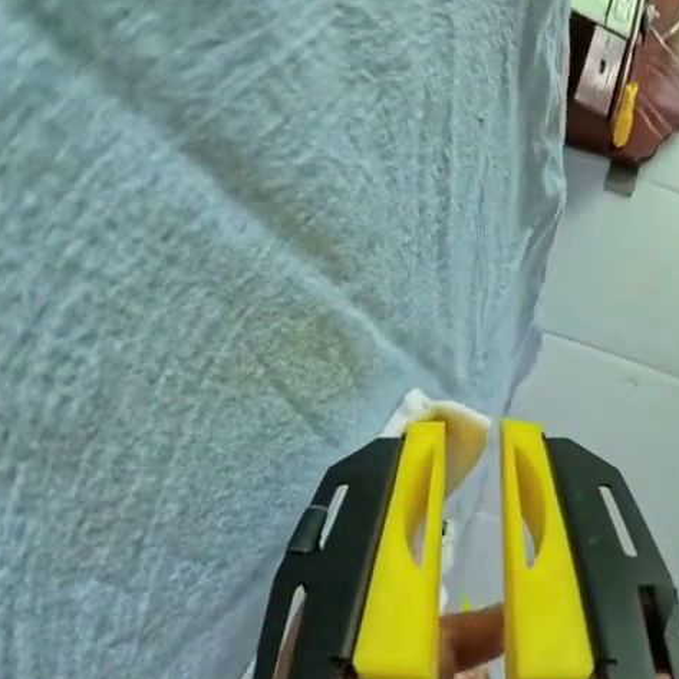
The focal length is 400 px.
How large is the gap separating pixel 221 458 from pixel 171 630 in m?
0.07

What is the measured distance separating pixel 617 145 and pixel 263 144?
1.62 metres

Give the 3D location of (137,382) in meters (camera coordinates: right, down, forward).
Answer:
(-0.053, 0.009, 0.102)

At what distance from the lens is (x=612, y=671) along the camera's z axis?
0.04 meters

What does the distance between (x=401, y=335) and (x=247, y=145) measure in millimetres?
159

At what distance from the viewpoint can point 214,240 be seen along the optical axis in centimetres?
11.5

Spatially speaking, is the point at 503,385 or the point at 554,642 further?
the point at 503,385

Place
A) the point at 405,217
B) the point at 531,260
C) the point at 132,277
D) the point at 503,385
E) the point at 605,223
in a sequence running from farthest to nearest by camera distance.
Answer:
the point at 605,223, the point at 503,385, the point at 531,260, the point at 405,217, the point at 132,277

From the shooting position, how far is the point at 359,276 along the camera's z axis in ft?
0.61

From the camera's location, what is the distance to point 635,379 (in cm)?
115.6

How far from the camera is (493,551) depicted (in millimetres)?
1301

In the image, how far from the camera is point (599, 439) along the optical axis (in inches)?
46.67

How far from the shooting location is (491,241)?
38.2cm

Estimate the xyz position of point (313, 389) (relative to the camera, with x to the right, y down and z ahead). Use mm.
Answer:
(-12, 21, 179)

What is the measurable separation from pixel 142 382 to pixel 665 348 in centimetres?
154.9

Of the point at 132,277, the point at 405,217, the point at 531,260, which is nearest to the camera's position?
the point at 132,277

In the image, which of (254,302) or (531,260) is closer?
(254,302)

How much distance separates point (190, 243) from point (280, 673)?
10.0 cm

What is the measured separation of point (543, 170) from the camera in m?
0.43

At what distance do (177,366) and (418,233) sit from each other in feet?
0.53

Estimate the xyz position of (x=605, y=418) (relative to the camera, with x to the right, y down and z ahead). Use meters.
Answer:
(0.921, 0.249, 1.189)

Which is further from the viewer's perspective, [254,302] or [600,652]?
[254,302]

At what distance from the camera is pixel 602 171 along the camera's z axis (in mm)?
1306
